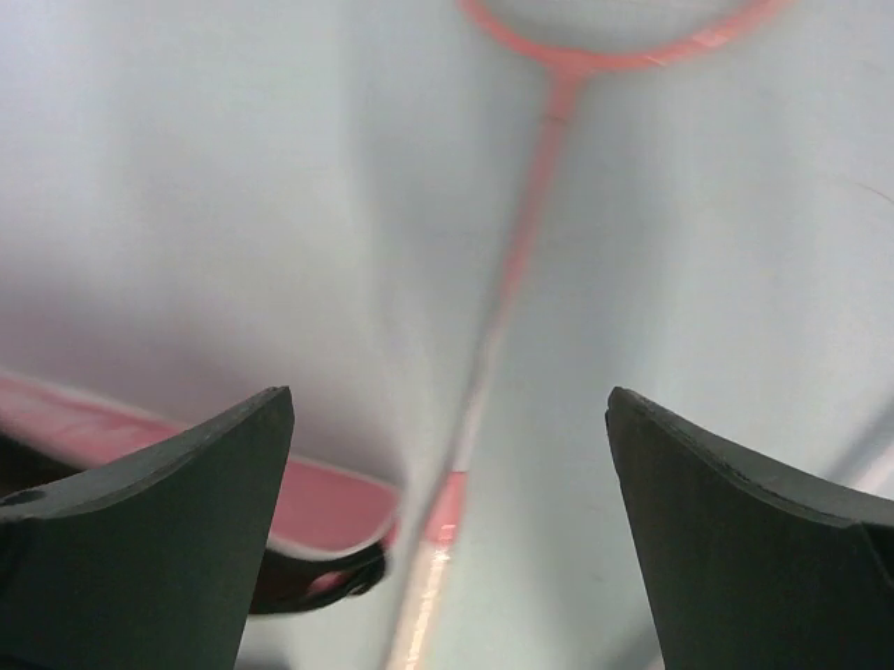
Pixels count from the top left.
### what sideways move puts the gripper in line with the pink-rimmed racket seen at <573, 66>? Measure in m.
0.063 meters to the right

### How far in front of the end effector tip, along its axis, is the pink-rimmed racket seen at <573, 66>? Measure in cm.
19.4 centimeters

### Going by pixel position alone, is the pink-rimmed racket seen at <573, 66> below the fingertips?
no

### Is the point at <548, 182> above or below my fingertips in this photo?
above

